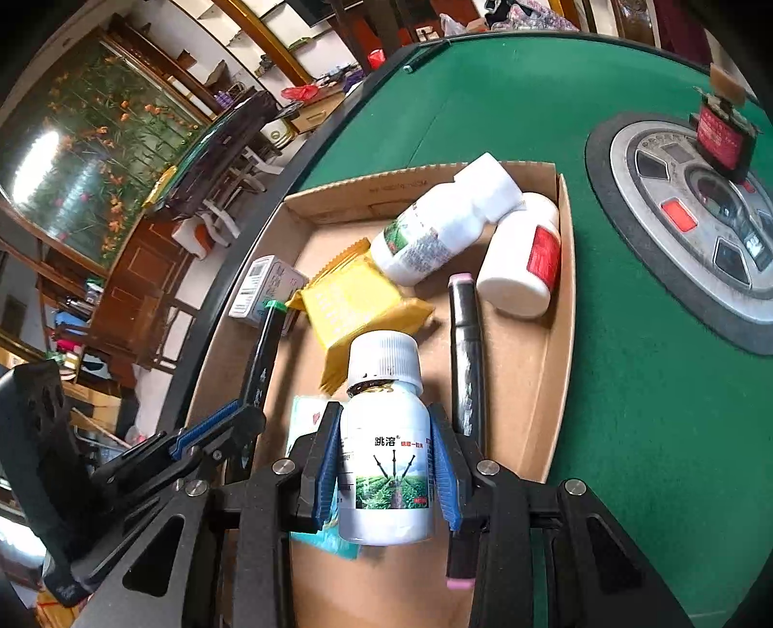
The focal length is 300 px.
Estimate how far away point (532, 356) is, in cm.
12.1
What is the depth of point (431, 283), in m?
0.16
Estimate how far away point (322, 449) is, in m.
0.09
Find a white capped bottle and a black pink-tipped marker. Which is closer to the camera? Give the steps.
White capped bottle: pixel (387, 464), depth ≈ 8.6 cm
Black pink-tipped marker: pixel (466, 382), depth ≈ 11.6 cm
Comparison: 8.6 < 11.6
Answer: white capped bottle
